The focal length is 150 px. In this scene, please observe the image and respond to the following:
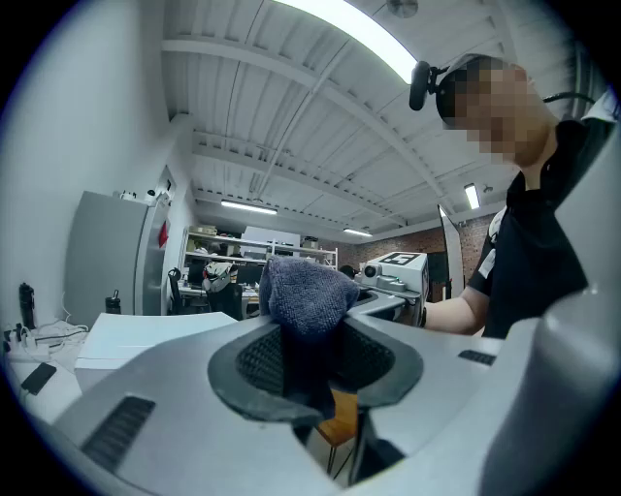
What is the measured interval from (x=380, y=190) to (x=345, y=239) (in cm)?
266.4

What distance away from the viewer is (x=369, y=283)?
0.198 m

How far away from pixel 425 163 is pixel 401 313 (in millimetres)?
2780

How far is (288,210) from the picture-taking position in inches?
158.19

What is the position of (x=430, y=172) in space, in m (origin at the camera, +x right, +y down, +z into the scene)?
(2.053, -1.221, 1.984)

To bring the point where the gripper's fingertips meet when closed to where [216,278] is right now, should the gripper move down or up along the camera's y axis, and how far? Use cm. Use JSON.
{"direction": "down", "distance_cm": 30.5}

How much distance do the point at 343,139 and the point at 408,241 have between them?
3834 mm

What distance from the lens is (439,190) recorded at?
2.227 m

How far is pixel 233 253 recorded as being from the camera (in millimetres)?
3280

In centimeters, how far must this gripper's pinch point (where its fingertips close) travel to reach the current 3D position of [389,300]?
8.6

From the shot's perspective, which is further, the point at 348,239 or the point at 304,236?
the point at 348,239

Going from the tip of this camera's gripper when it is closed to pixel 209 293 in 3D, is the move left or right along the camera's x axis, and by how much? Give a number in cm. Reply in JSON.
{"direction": "left", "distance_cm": 117.1}

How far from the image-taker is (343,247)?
6.003 metres

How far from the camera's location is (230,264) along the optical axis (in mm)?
1442

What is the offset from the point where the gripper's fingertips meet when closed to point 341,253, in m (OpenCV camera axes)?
(1.230, 0.369, 5.956)

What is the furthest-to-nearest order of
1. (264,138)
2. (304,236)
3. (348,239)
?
(348,239)
(304,236)
(264,138)

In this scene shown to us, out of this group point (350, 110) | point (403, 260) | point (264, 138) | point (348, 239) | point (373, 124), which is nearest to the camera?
point (403, 260)

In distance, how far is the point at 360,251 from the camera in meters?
5.450

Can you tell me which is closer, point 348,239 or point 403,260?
point 403,260

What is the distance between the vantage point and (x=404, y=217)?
3.991 metres

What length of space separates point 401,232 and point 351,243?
1.848m

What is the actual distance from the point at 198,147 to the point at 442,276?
5286mm

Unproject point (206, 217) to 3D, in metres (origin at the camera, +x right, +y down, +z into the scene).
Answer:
(-2.805, -0.689, 3.395)

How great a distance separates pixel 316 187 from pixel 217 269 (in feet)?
6.885

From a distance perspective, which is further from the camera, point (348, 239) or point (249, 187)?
point (348, 239)

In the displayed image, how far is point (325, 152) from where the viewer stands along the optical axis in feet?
6.417

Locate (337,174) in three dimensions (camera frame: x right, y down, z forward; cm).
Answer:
(45.6, -122.3, 245.5)
